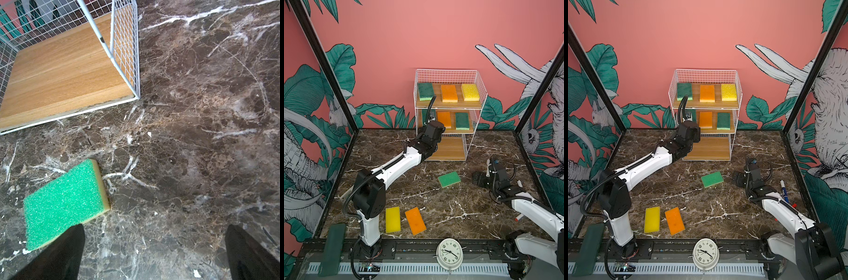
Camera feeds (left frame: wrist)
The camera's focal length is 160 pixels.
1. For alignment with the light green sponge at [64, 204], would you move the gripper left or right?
It's left for the light green sponge at [64, 204].
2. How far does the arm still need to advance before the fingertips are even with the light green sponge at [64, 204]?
That'd be 0.093 m.
